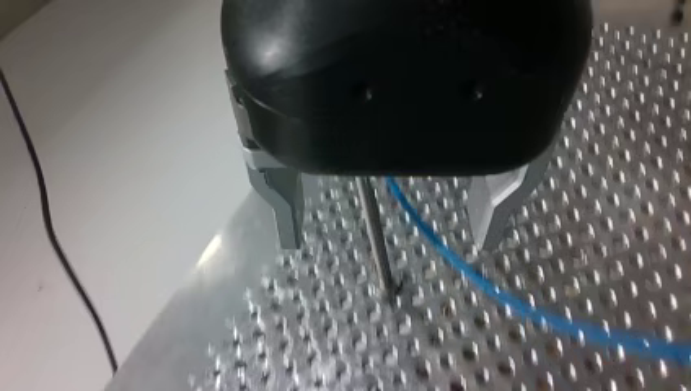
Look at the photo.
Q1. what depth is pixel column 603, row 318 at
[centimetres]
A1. Its depth is about 27.7 cm.

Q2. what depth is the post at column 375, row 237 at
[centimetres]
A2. Its depth is about 26.6 cm.

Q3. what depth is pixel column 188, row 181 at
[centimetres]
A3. Its depth is about 128.7 cm.

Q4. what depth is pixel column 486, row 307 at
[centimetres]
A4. Its depth is about 29.2 cm.

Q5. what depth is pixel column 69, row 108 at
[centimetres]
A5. Its depth is about 161.6 cm.

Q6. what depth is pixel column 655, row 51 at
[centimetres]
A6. Its depth is about 39.7 cm.

